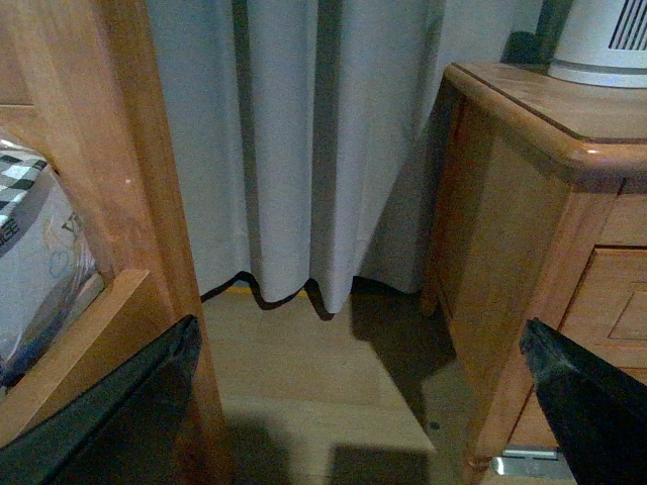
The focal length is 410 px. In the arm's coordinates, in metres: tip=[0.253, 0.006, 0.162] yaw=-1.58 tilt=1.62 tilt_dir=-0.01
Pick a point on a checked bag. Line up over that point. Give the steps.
Checked bag: pixel (36, 262)
Going straight down, the gripper lands: below the picture
Error right in the picture ≈ -0.191 m
Error up in the picture ≈ 0.145 m
Picture right, in the arm's axes = (cos(yaw), sin(yaw)) = (cos(-1.58), sin(-1.58)) = (-0.009, -1.000)
Picture up, in the arm's axes = (-sin(yaw), cos(yaw)) = (1.000, -0.009)
Move = error right × picture right + error up × picture up = -0.191 × (-0.009, -1.000) + 0.145 × (1.000, -0.009) = (0.147, 0.190) m
New position = tip + move = (0.253, 0.006) + (0.147, 0.190) = (0.400, 0.196) m
Length of the move = √(0.147² + 0.190²) = 0.240 m
Lined up already (within 0.02 m)? 0.240 ≥ 0.02, so no
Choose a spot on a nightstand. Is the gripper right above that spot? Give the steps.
Nightstand: pixel (536, 203)
Going straight down, the gripper lands: below the picture
Error right in the picture ≈ 0.196 m
Error up in the picture ≈ 0.277 m
Picture right, in the arm's axes = (cos(yaw), sin(yaw)) = (cos(-1.58), sin(-1.58)) = (-0.009, -1.000)
Picture up, in the arm's axes = (-sin(yaw), cos(yaw)) = (1.000, -0.009)
Move = error right × picture right + error up × picture up = 0.196 × (-0.009, -1.000) + 0.277 × (1.000, -0.009) = (0.275, -0.198) m
New position = tip + move = (0.253, 0.006) + (0.275, -0.198) = (0.528, -0.192) m
Length of the move = √(0.275² + (-0.198)²) = 0.339 m
Lined up (within 0.02 m)? 0.339 ≥ 0.02, so no
